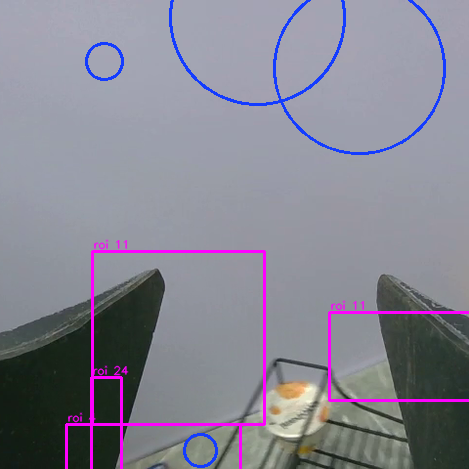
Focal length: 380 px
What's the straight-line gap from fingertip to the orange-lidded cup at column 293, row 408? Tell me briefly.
Looks like 43.8 cm.
